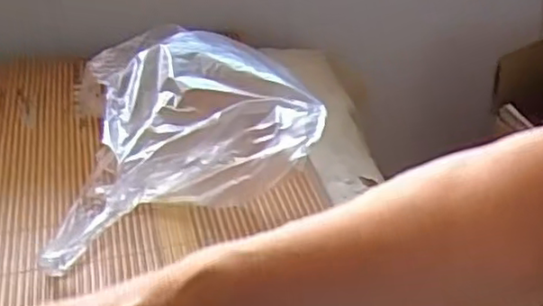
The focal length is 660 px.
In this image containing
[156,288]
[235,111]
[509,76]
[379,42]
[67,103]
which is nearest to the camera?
[156,288]

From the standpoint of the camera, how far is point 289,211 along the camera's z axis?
30.43 inches

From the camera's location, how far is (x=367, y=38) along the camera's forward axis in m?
1.381

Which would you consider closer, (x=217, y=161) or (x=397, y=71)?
(x=217, y=161)

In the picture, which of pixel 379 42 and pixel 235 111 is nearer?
pixel 235 111

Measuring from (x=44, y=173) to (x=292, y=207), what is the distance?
0.322m

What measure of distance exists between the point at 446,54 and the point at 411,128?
7.90 inches

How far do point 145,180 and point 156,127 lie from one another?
0.061 meters

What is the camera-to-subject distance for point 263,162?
28.97 inches

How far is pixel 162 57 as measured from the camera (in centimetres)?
80.6

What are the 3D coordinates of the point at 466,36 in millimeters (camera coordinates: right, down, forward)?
(414, -247, 1413)

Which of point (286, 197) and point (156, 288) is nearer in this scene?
point (156, 288)

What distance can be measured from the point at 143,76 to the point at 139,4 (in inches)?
30.21

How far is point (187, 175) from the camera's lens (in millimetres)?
769

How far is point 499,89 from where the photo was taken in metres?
1.187

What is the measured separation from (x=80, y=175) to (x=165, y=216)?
5.33 inches

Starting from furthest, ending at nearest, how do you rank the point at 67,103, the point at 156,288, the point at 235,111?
the point at 67,103 > the point at 235,111 > the point at 156,288

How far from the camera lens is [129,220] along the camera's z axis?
779mm

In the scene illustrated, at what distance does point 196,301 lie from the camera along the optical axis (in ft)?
1.001

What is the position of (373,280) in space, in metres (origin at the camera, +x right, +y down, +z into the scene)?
(0.047, 0.058, 0.305)

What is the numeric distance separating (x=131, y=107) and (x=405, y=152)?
0.929m

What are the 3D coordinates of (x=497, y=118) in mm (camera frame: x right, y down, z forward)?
(412, -63, 1216)

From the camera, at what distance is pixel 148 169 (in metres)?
0.732
